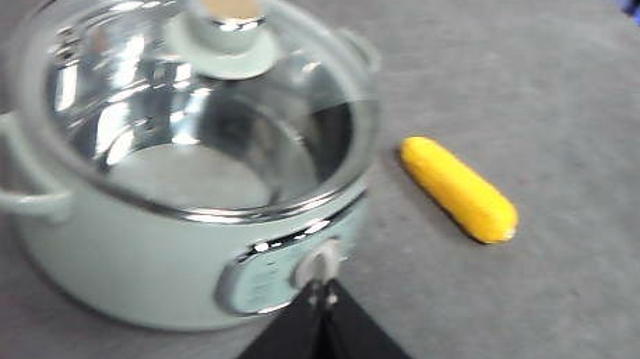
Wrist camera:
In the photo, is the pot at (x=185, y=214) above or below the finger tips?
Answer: above
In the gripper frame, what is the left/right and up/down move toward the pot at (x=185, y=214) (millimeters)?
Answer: left by 73 mm; down by 68 mm
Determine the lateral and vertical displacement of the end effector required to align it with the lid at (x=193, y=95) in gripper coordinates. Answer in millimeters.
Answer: left by 102 mm; down by 47 mm
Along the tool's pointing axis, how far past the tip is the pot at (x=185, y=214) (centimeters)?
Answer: roughly 19.4 cm
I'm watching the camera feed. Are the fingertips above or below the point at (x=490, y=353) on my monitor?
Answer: above
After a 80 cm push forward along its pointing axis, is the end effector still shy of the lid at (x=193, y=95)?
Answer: no
